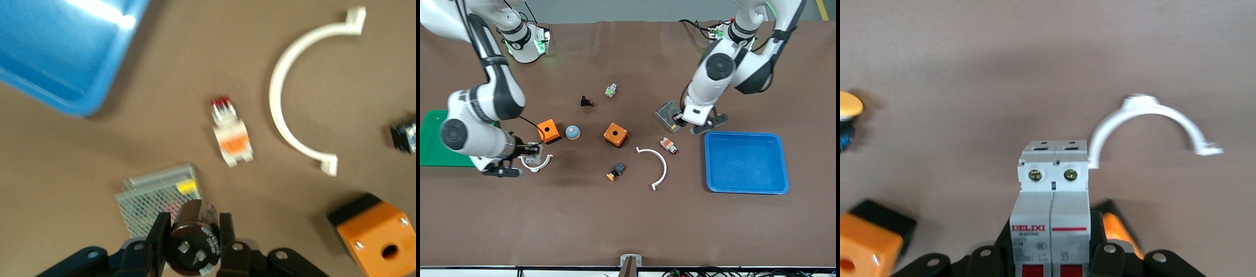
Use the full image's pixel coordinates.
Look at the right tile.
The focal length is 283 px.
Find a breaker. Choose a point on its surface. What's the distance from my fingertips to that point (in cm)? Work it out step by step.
Where the fingertips would meet: pixel (1055, 226), depth ≈ 16.4 cm
Breaker: pixel (1054, 218), depth ≈ 12.6 cm
Ahead = object depth - fingertip depth = 12.6 - 16.4 = -3.8 cm
Right of the fingertips ≈ 0.2 cm
Down from the fingertips ≈ -1.8 cm
Straight-line distance = sqrt(ahead^2 + right^2 + down^2) = sqrt((-3.8)^2 + 0.2^2 + (-1.8)^2) = 4.2 cm
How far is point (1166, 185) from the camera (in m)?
0.332
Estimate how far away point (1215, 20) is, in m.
0.274
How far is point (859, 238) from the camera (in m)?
0.321
